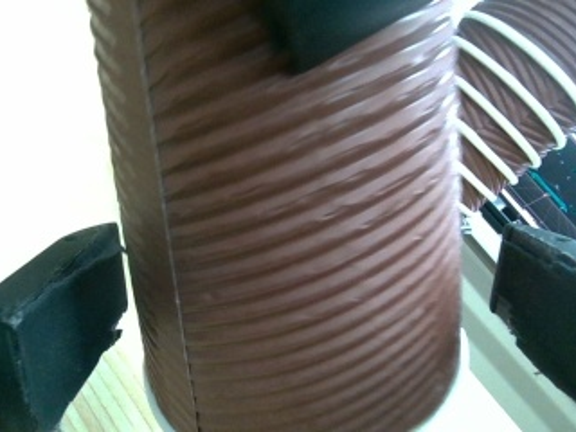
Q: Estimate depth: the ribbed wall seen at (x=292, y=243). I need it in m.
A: Depth: 0.059 meters.
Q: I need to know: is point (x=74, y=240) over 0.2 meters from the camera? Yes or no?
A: no
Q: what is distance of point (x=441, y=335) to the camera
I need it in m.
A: It's about 0.078 meters away.
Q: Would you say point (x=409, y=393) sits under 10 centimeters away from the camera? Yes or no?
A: yes
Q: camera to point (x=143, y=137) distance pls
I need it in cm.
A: Depth: 5.9 centimeters.
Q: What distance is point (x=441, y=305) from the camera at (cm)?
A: 7.6 centimeters, roughly.
